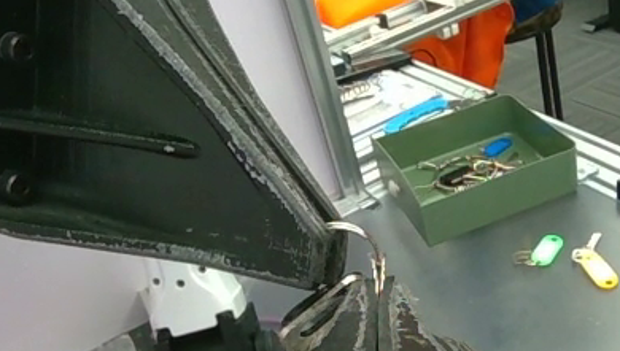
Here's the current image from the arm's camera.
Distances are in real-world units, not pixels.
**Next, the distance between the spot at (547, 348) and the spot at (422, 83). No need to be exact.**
Around 25in

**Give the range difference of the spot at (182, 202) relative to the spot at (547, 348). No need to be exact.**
Around -17in

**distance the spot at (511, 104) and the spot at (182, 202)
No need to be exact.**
Around 32in

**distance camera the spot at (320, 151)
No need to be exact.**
Around 34in

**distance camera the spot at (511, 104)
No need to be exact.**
Around 36in

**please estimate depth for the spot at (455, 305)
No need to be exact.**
Around 26in

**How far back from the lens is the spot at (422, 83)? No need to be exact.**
Around 45in

